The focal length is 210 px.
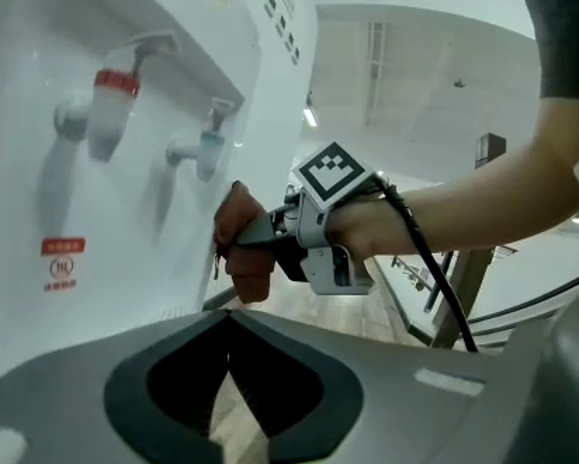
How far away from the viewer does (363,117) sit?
5.219 meters

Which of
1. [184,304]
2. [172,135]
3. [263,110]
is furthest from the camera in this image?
[263,110]

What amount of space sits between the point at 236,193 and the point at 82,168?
7.30 inches

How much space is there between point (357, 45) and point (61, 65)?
4052mm

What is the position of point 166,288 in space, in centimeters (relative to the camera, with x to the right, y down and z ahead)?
(-14.7, 7.5, 22.9)

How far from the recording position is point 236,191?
0.872 feet

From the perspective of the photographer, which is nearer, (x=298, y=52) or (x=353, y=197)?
(x=353, y=197)

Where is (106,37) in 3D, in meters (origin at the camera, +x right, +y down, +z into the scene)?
(-0.103, -0.121, 0.065)

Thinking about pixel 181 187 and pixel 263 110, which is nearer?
pixel 181 187

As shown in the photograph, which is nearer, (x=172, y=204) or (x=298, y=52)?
(x=172, y=204)

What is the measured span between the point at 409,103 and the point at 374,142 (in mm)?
1603

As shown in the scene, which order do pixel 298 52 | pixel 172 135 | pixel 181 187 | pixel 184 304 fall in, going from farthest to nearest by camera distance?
pixel 298 52
pixel 184 304
pixel 181 187
pixel 172 135

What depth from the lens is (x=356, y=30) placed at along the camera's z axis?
94.20 inches

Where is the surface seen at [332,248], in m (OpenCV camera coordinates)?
(0.042, 0.016, 0.215)

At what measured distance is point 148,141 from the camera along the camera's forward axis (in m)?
0.142

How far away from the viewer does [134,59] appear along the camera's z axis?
8.6cm

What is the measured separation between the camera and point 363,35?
8.148 feet

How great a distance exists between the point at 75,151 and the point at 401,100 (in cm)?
549.6

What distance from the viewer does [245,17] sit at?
17.2 centimetres

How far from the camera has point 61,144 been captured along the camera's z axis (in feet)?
0.238

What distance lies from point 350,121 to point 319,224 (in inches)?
245.35

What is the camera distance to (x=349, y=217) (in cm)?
20.7

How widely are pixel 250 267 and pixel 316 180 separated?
0.129m
